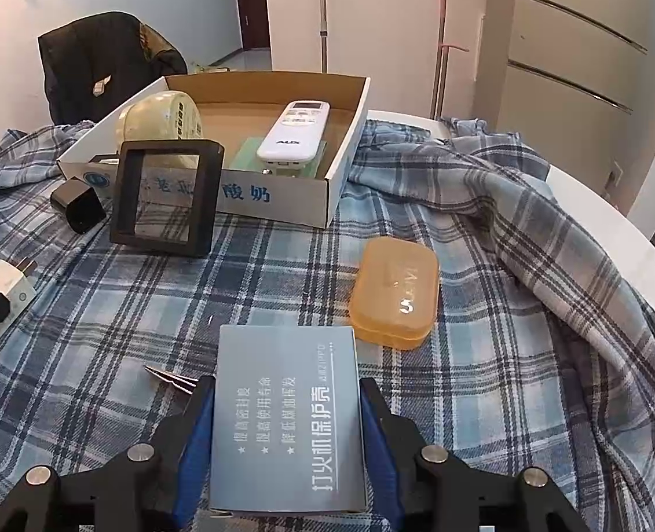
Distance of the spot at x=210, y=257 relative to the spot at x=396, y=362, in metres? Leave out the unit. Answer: 0.124
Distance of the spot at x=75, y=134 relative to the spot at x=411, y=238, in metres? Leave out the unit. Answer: 0.394
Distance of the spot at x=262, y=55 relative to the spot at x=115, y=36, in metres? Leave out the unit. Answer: 2.903
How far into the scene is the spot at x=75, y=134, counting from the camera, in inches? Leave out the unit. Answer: 13.0
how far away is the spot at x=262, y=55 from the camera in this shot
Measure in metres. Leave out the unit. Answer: 3.512
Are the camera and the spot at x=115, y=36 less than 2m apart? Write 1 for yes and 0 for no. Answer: 1
